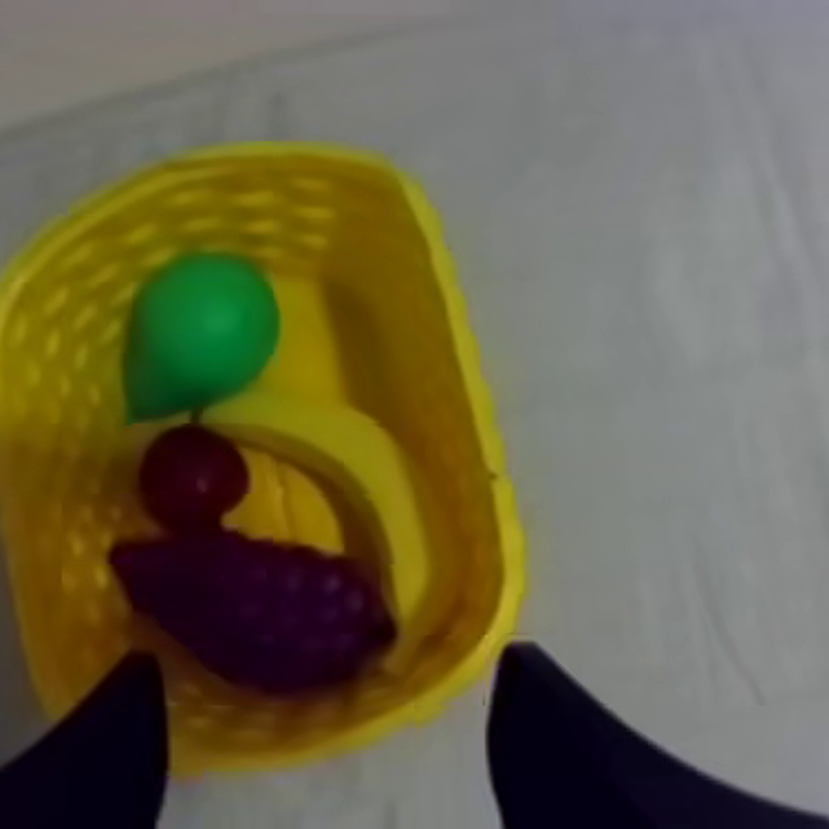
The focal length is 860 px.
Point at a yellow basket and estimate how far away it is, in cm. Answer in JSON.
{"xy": [40, 572], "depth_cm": 32.3}
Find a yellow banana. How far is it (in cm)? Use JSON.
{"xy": [342, 472], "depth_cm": 38.3}
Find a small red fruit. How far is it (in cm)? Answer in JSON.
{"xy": [192, 472], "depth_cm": 37.7}
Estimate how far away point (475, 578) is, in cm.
32.3
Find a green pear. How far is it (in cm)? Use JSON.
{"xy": [203, 331], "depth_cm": 37.7}
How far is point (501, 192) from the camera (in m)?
0.423
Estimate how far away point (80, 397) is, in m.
0.385
